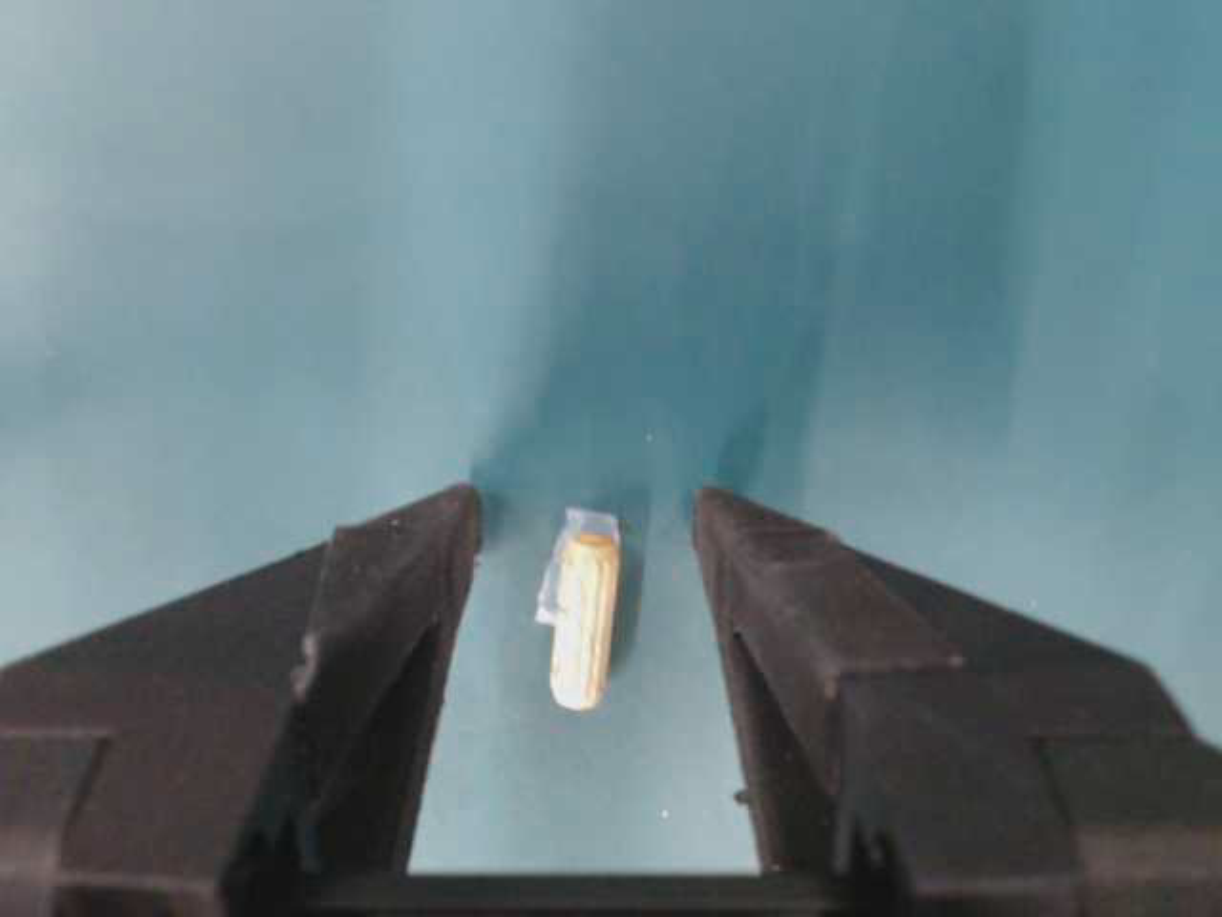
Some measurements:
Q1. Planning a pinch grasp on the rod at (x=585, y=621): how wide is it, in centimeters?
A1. 1.3 cm

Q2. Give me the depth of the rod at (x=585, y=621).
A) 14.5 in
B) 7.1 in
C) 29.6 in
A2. B

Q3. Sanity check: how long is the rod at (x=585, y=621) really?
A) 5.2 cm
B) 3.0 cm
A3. B

